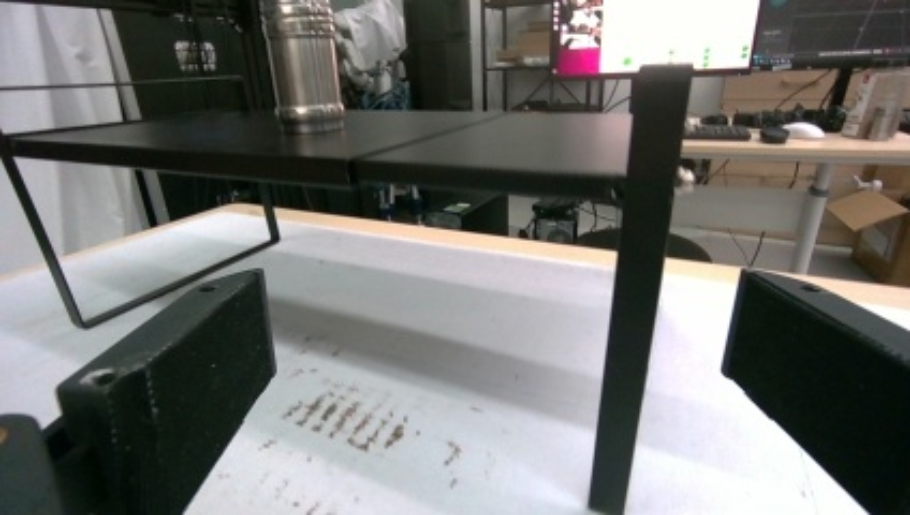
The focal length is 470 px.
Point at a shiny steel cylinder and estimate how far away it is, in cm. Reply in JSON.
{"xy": [305, 86], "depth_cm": 27.4}
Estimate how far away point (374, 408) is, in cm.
27.0
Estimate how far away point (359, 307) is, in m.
0.384
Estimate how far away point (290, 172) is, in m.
0.214
